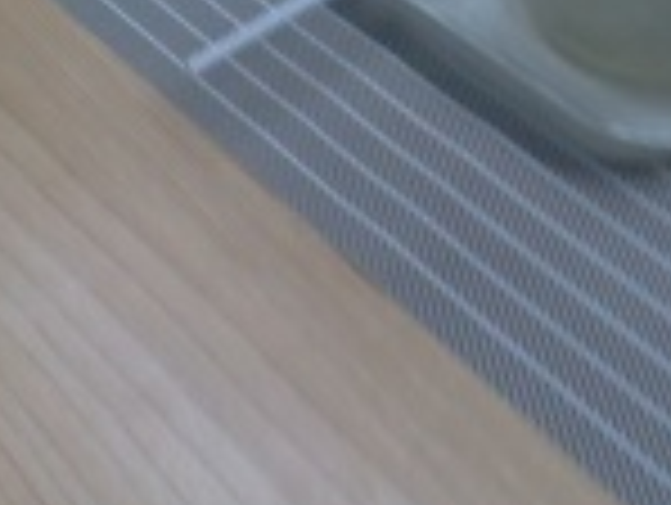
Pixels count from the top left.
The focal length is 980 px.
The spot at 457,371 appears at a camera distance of 24.7 cm.
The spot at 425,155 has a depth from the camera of 28.8 cm.
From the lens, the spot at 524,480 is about 23.2 cm away.
